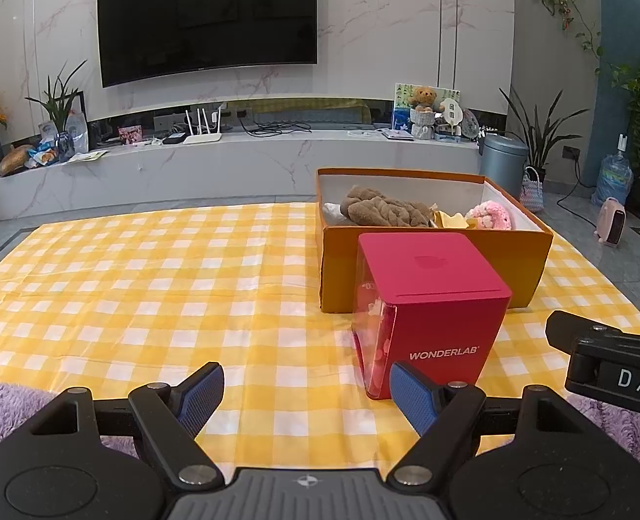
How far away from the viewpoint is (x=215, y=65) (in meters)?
1.675

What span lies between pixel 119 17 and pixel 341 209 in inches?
77.39

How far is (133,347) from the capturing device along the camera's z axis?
0.366 metres

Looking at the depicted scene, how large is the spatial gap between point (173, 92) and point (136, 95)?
0.785 ft

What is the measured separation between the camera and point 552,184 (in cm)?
214.5

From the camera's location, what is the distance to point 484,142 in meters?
1.729

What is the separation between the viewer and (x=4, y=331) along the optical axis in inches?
14.40

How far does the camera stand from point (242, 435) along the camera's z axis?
282 millimetres

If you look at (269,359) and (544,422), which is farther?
(269,359)

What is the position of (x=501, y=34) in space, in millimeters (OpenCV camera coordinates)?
(1087, -1355, 1682)

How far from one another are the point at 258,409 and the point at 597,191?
9.091ft

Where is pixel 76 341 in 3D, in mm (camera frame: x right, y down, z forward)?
(-295, 95, 365)

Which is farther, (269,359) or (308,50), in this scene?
(308,50)

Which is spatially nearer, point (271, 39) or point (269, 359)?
point (269, 359)

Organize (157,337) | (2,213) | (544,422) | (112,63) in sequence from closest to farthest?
(544,422)
(157,337)
(112,63)
(2,213)

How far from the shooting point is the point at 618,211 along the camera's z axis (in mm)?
1436

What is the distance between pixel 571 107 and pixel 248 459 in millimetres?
2664

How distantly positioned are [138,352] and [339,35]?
6.274ft

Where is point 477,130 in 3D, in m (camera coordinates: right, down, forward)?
(0.921, -0.762, 1.909)

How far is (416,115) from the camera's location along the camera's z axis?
183.8 cm

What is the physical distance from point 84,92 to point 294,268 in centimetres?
211.5

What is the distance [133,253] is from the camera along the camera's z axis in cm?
54.9

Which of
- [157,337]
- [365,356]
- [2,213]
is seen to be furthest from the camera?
[2,213]
